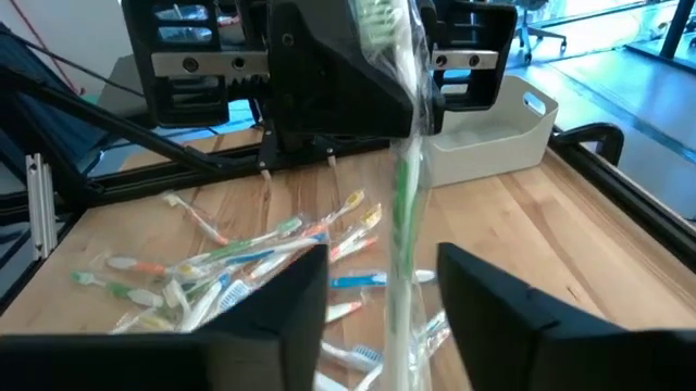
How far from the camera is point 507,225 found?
0.395m

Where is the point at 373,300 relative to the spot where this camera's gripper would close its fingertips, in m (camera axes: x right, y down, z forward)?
(0.008, 0.084, 0.235)

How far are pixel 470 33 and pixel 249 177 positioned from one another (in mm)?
445

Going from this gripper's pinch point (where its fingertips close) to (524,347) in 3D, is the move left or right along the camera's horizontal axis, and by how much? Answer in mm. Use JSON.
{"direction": "right", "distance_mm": 19}

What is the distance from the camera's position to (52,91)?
18.21 inches

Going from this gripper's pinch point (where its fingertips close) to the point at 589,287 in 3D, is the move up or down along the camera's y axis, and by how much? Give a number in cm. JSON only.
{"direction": "down", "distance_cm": 6.5}

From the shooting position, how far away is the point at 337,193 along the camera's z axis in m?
0.492

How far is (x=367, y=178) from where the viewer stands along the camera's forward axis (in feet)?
1.671

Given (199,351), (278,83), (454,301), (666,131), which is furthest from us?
(666,131)

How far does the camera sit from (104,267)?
441 mm

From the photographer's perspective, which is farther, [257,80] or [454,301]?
[257,80]

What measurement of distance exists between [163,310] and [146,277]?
0.081m

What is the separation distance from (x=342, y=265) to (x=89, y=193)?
45.0cm

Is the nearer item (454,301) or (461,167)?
(454,301)

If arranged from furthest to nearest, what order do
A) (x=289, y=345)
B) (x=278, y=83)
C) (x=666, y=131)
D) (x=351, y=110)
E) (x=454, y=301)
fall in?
1. (x=666, y=131)
2. (x=278, y=83)
3. (x=351, y=110)
4. (x=454, y=301)
5. (x=289, y=345)

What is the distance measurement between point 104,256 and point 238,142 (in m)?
0.293

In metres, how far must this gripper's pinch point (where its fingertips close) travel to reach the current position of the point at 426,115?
0.046

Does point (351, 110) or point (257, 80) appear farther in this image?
point (257, 80)

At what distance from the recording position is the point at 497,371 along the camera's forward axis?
0.232 feet

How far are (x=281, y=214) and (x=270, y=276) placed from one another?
115mm

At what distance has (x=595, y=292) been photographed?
0.313 metres

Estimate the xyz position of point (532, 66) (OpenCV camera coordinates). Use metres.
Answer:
(1.448, -1.051, 2.859)

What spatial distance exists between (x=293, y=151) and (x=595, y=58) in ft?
10.403

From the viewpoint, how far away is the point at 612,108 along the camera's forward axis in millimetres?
2164

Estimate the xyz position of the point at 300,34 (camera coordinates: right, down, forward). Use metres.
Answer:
(-0.021, -0.064, 0.139)

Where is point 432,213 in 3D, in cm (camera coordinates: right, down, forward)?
(9.4, 2.2, 42.9)

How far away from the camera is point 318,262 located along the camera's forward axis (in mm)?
89
